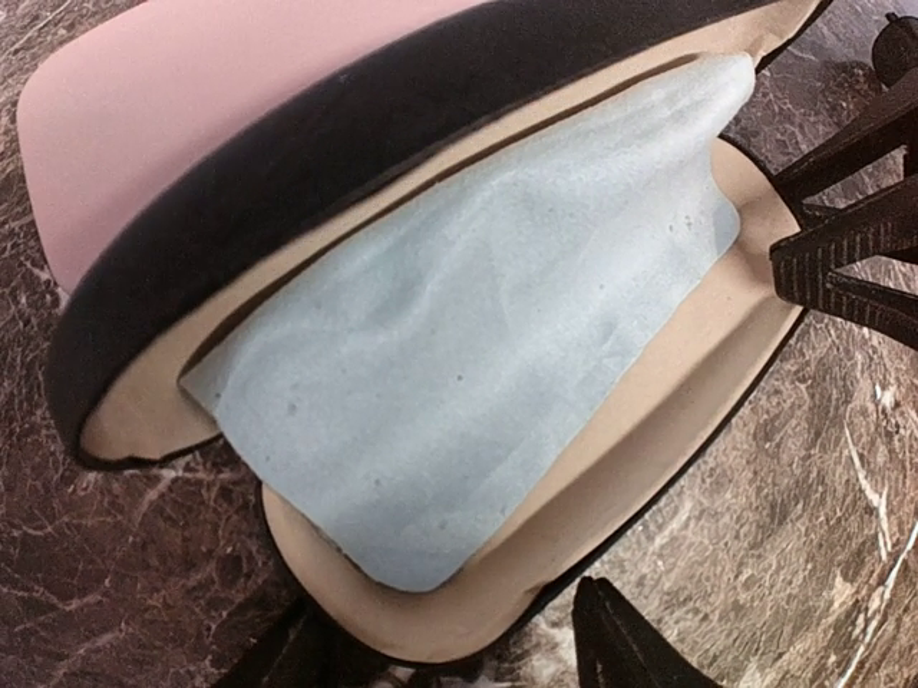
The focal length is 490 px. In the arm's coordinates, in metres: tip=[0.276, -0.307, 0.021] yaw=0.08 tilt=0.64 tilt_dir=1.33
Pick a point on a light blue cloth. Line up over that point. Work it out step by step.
Light blue cloth: at (488, 331)
Where the gripper would land: (458, 606)
Gap right in the image ≈ 0.002 m
Gap up in the image ≈ 0.055 m
Image right, in the arm's axes = (cos(yaw), sin(yaw)) = (cos(0.08), sin(0.08)) = (0.997, 0.080)
Image up, in the arm's axes = (-sin(yaw), cos(yaw)) = (-0.080, 0.997)
Move = gap right × image right + gap up × image up = 0.002 × (0.997, 0.080) + 0.055 × (-0.080, 0.997) = (-0.002, 0.055) m
Goal = tip + move = (0.276, -0.307) + (-0.002, 0.055) = (0.274, -0.252) m
Length of the move = √((-0.002)² + 0.055²) = 0.055 m
Lined up before moving (within 0.02 m)? 0.055 ≥ 0.02, so no
